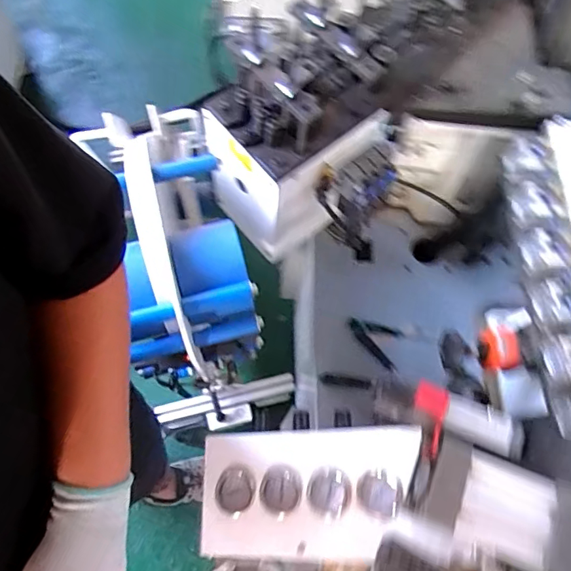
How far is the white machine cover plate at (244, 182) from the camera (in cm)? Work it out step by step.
Edges: (201, 110), (271, 240)
True size ≈ 22.2 cm
Size in the image = √((271 − 201)² + (240 − 110)²) = 148 px
Focal length ≈ 490 px
Depth = focal length × true size / size in the image = 490 × 22.2 / 148 = 73.5 cm
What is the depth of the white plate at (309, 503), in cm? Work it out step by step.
Edges: (203, 492), (408, 492)
True size ≈ 26.8 cm
Size in the image = 408 − 203 = 205 px
Depth = focal length × true size / size in the image = 490 × 26.8 / 205 = 64.1 cm
